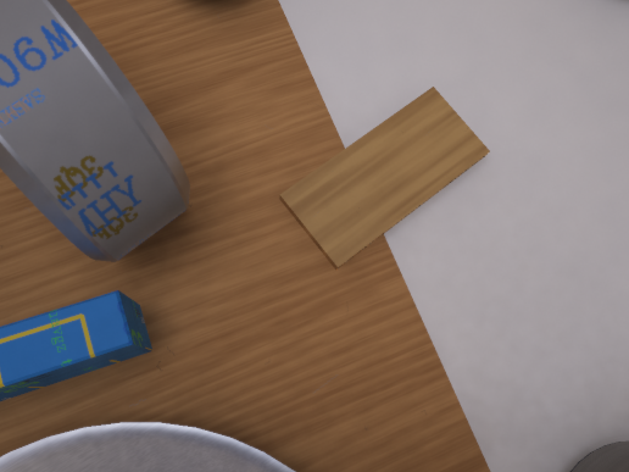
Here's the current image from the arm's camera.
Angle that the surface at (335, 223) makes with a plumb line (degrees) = 90
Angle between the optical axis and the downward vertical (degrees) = 16
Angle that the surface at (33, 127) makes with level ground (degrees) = 32
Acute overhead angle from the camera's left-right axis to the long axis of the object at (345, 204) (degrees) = 38
